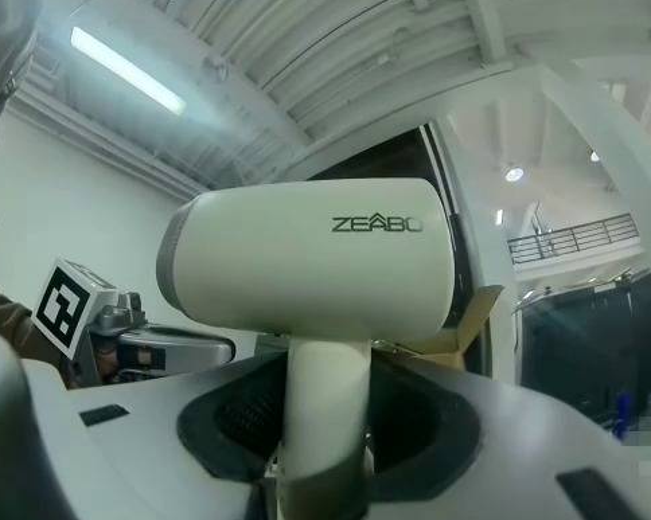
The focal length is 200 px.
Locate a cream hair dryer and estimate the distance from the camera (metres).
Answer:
(303, 270), 0.072 metres

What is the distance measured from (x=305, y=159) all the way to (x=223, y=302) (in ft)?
6.311

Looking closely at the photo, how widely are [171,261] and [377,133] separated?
1.755m

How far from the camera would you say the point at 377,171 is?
184.6cm

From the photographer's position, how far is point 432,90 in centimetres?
103.1

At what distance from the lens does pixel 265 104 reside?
135.1 cm

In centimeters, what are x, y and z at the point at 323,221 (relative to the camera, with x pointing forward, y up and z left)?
(7.4, 1.4, 0.1)

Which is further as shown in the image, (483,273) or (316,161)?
(316,161)

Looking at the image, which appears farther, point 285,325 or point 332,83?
point 332,83

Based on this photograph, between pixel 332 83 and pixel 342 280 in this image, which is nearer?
pixel 342 280

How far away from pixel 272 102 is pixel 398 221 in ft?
6.274

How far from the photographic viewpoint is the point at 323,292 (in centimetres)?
7.2

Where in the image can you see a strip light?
[125,69]

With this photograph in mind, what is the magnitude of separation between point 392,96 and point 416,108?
0.219 m

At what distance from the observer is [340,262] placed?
0.070 m

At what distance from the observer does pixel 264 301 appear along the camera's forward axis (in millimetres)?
77

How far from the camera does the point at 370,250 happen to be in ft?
0.227

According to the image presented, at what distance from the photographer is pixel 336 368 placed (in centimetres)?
7.6

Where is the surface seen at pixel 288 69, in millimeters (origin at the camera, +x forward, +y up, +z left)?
(1156, 1422, 285)
